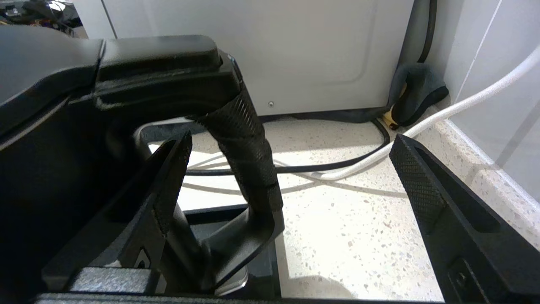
Depth to the kettle handle located at (x=247, y=139), please. Reply in plain English.
=> Somewhere near 10 centimetres.
Estimate the camera's range to the spot at (x=125, y=122). Reply in plain English.
=> Its depth is about 8 centimetres.
Find the depth of the spot at (x=446, y=69). Reply in plain English.
=> The camera is 28 centimetres from the spot at (x=446, y=69).
With the spot at (x=303, y=213) as zero, what's the depth of the spot at (x=282, y=157)? Reply in plain English.
=> My estimate is 5 centimetres.
distance camera the spot at (x=524, y=169)
Reply in plain English.
=> It's about 22 centimetres away.
